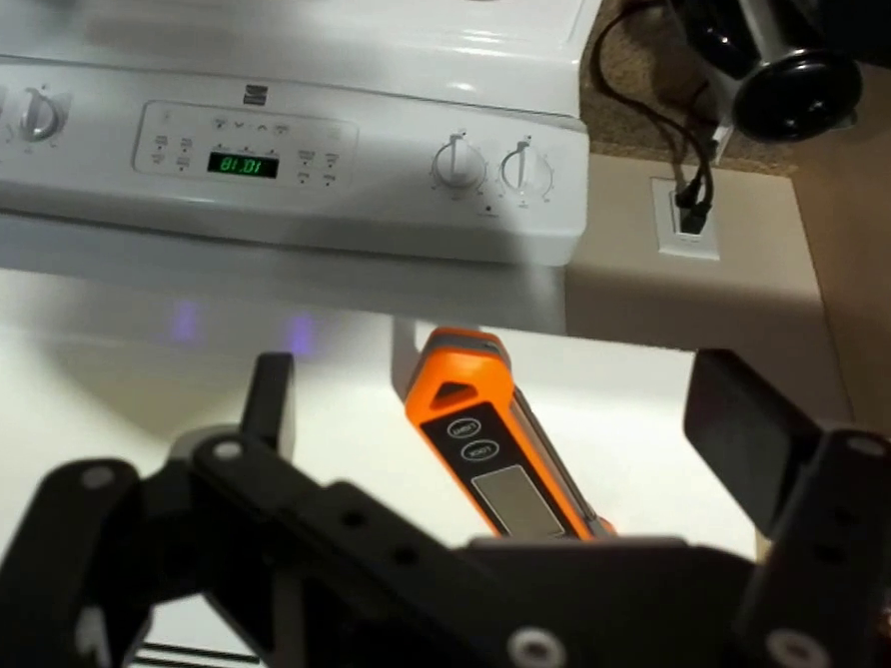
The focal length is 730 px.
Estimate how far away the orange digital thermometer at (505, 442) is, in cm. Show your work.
Real size ≈ 3.7 cm
Edge pixels: (453, 474), (538, 423)
Size in pixels = √((538 - 453)² + (474 - 423)²) = 99 px
Depth = focal length · real size / size in pixels = 730 · 3.7 / 99 = 27.3 cm
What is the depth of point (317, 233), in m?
0.814
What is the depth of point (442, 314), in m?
0.824
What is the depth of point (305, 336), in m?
0.288
